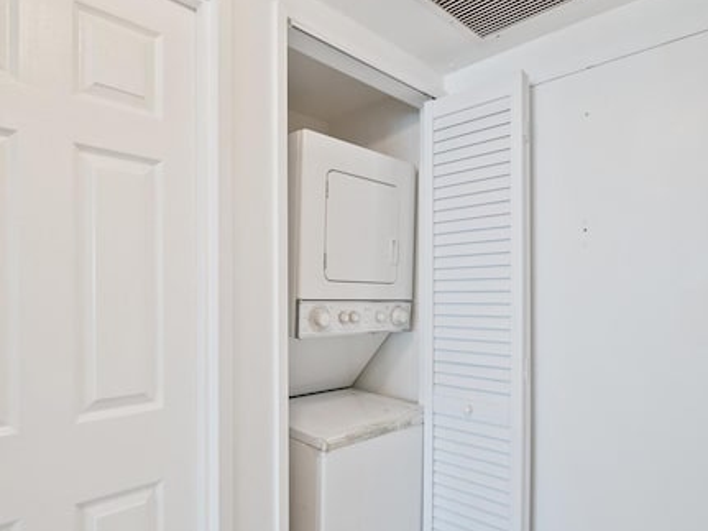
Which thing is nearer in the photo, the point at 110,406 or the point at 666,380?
the point at 110,406

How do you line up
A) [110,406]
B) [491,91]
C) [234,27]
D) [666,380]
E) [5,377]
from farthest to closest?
[491,91] → [666,380] → [234,27] → [110,406] → [5,377]

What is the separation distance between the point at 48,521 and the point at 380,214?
1576mm

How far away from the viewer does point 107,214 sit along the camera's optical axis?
1.09 metres

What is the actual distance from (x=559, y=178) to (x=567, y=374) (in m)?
0.76

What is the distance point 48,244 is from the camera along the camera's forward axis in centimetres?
98

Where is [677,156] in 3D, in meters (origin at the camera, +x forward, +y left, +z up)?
(1.63, -1.05, 0.35)

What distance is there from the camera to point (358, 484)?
1.67 m

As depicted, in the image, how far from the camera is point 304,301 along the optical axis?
1.69 meters

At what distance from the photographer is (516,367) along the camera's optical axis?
1779 mm

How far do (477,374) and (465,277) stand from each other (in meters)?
0.40

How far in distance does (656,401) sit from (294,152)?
1539 mm

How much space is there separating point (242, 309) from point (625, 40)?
1621mm

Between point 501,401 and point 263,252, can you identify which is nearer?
point 263,252

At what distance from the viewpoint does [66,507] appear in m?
0.98

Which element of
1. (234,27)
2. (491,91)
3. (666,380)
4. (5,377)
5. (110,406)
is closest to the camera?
(5,377)

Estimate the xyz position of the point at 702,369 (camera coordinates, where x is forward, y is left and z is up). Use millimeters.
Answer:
(1548, -1097, -337)

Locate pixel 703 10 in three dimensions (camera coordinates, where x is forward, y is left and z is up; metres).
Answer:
(1.59, -1.08, 0.79)

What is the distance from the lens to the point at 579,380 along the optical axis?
1.78 metres

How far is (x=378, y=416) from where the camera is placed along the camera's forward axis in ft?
6.11

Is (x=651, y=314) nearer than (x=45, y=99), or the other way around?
(x=45, y=99)

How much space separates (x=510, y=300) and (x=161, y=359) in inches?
51.7

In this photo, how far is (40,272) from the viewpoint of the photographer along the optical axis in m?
0.97
